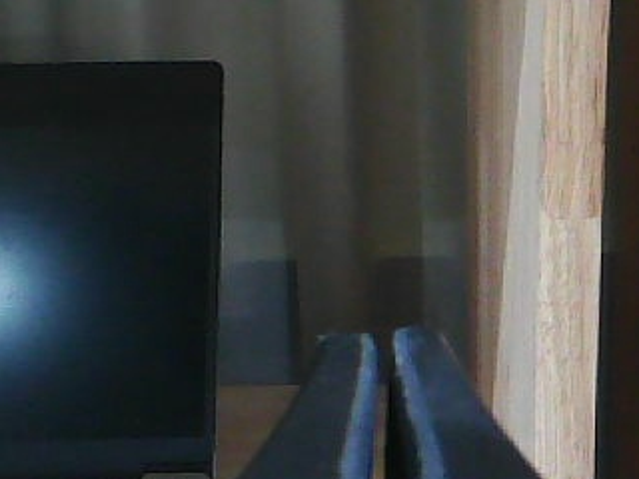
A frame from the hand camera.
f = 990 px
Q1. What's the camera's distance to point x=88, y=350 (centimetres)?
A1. 54.7 cm

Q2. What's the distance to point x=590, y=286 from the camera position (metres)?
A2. 0.309 m

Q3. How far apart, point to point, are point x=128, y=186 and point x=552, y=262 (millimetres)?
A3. 303 mm

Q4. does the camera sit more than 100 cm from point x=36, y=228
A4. no

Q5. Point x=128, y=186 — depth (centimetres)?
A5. 54.9 cm

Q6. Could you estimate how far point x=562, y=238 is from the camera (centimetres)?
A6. 30.2 cm

